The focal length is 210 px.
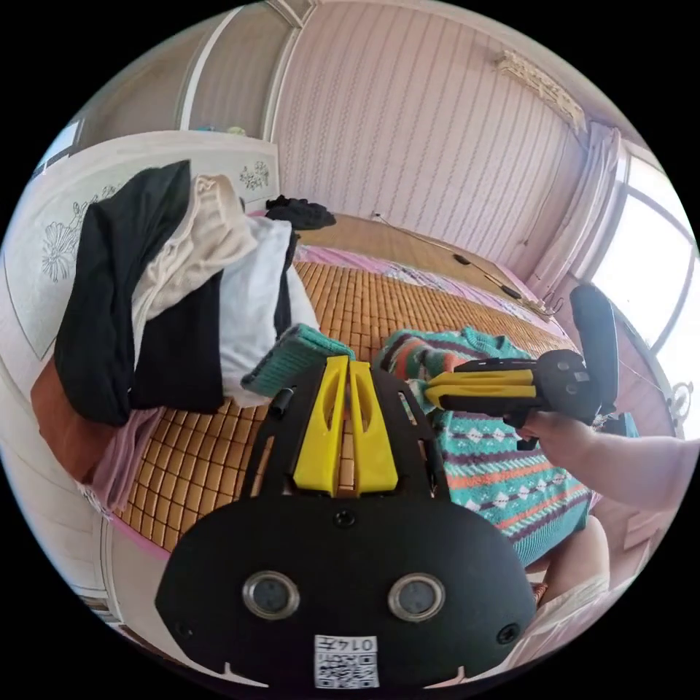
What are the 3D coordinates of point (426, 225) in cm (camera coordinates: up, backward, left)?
(172.9, -227.7, -96.6)

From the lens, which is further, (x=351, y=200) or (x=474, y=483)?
(x=351, y=200)

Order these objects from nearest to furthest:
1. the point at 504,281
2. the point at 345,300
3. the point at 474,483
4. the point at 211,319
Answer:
the point at 211,319, the point at 474,483, the point at 345,300, the point at 504,281

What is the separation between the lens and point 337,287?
0.956m

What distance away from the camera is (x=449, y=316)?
3.274 ft

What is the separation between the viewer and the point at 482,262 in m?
2.138

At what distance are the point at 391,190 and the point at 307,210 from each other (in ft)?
3.715

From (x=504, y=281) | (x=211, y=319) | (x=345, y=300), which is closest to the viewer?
(x=211, y=319)

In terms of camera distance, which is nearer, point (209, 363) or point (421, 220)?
point (209, 363)

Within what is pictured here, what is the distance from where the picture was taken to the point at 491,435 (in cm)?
54.7

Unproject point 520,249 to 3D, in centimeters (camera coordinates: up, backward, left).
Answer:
(165.2, -224.7, -254.7)

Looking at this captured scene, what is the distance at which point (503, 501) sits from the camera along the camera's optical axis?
40.4cm

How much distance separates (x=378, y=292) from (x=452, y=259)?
1384 mm

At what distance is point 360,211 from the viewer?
2.217 meters

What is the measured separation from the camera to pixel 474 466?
47.1 cm

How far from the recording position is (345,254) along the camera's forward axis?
126.5 cm

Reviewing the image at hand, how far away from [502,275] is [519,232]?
41.39 inches

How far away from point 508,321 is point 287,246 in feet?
4.692

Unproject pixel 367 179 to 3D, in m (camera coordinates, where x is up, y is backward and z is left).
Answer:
(2.134, -1.909, -0.173)

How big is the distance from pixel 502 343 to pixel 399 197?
2233 mm

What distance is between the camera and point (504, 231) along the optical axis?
2.125m

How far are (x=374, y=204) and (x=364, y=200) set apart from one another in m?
0.131

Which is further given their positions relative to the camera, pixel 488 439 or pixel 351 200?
pixel 351 200
